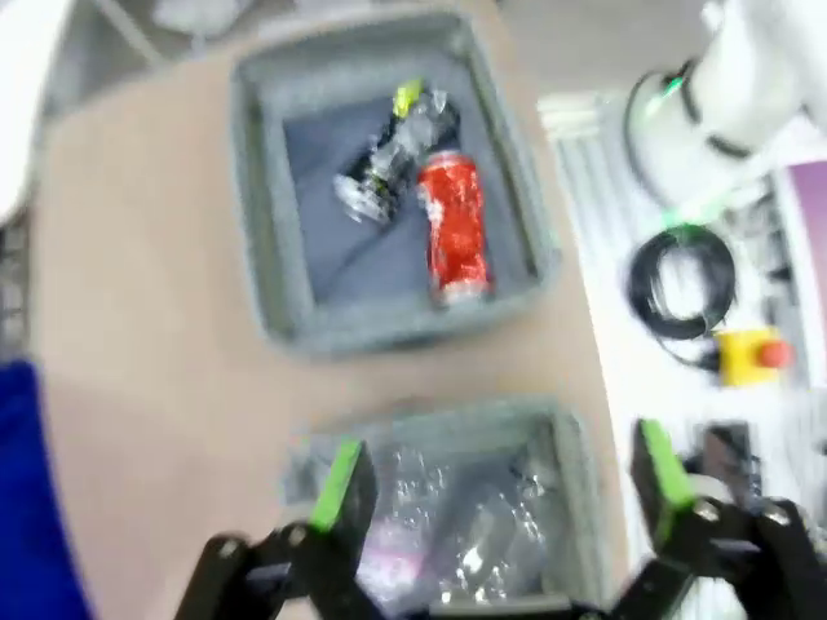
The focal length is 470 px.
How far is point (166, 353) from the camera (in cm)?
41.3
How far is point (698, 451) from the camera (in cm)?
50.9
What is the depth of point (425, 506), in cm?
38.0
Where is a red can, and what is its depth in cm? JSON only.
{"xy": [449, 177], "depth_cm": 36.5}
